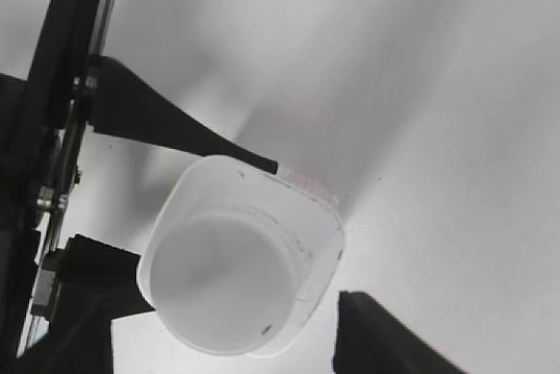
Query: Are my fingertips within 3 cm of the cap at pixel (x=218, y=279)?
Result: Yes
